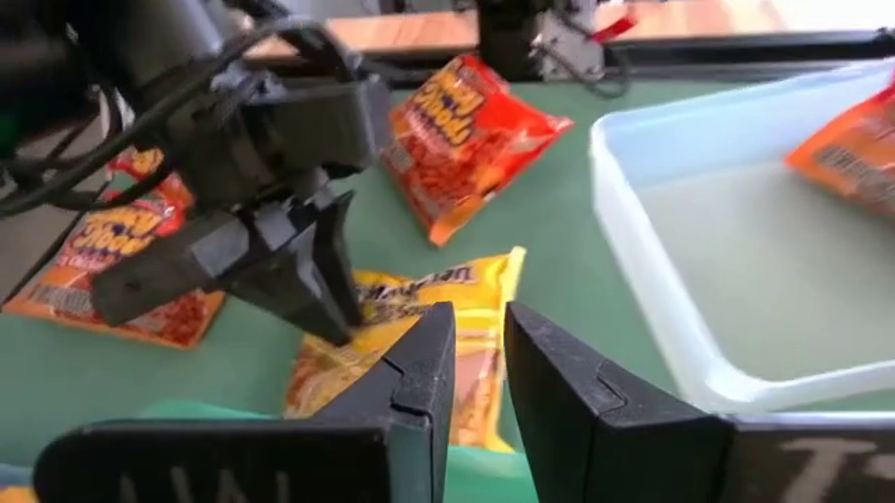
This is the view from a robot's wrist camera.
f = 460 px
### After mirroring the image top-to-bottom, which would appear higher, the red-orange packet at (473, 133) or the yellow packet at (477, 285)?
(A) the red-orange packet
(B) the yellow packet
(B) the yellow packet

### If the items were listed from top to bottom as they appear in the image, would the yellow packet at (477, 285) come before the red-orange packet at (473, 133)?
(A) no
(B) yes
(A) no

